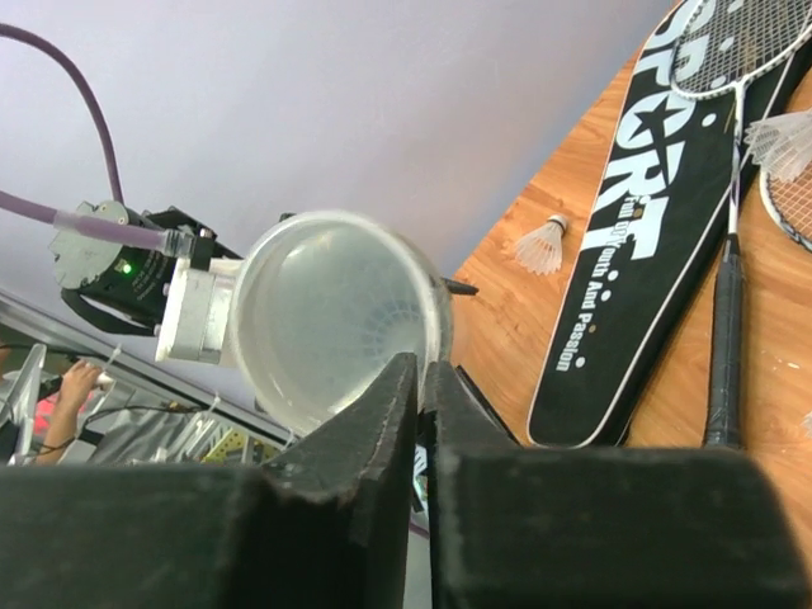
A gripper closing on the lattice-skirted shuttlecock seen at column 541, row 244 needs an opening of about 5.4 cm.
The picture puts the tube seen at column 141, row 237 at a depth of 27.3 cm.
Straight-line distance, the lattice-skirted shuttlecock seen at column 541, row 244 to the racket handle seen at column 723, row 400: 32.8 cm.
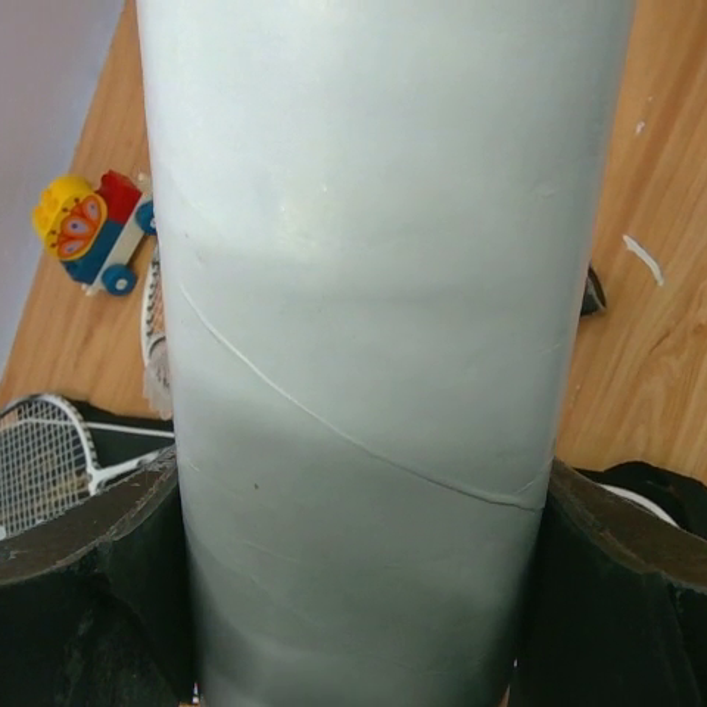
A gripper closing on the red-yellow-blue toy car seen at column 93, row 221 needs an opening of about 8.7 cm.
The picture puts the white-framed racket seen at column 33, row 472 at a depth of 58.5 cm.
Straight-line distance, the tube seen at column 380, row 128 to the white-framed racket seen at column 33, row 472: 62.1 cm.
